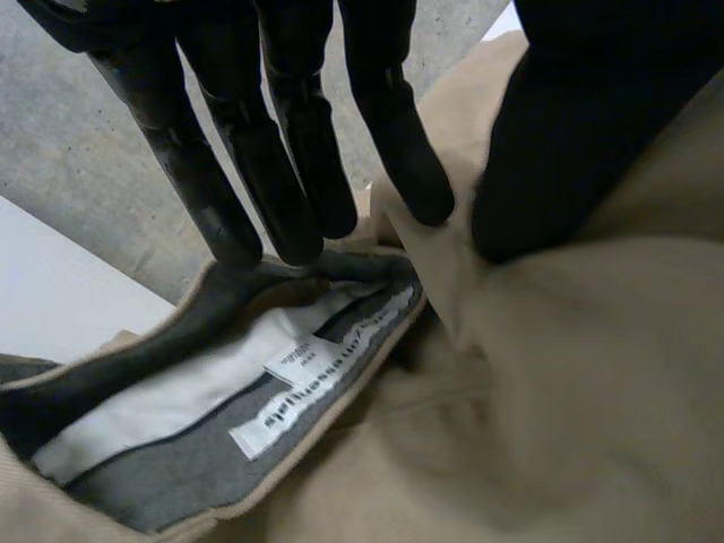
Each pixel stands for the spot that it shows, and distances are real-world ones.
<question>What's the length of the vector from the spot at pixel x=105, y=229 to the spot at pixel x=130, y=274? Tell me briefly.</question>
<answer>My estimate is 50 millimetres.</answer>
<question>Depth estimate for the spot at pixel x=414, y=85, please. Tell me briefly.</question>
<answer>477 millimetres, roughly.</answer>
<question>please estimate depth for the spot at pixel x=97, y=241
Tell me briefly.</question>
<answer>Around 437 millimetres.</answer>
<question>I'd like to know the distance between the spot at pixel x=414, y=85 and the spot at pixel x=166, y=281. Tell me briefly.</question>
<answer>Roughly 335 millimetres.</answer>
